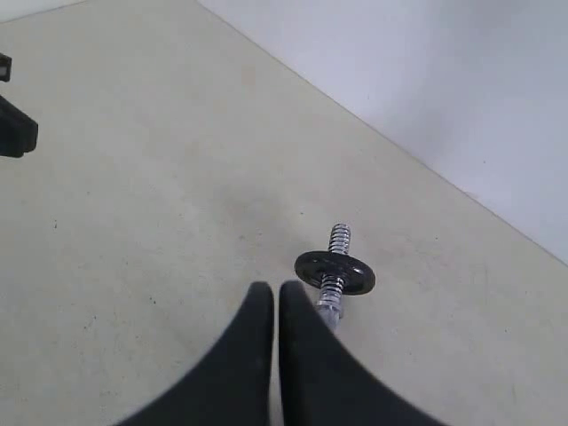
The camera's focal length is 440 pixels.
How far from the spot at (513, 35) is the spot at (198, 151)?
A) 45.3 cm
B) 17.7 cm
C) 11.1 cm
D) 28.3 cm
A) 45.3 cm

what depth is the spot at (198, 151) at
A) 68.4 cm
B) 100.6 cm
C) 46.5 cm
A) 68.4 cm

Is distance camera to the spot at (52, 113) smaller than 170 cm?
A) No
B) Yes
B) Yes

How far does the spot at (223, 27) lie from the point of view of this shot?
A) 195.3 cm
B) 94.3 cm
B) 94.3 cm

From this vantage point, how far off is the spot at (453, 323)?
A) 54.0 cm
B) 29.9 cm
A) 54.0 cm

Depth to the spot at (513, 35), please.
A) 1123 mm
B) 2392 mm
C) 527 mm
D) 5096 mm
C) 527 mm

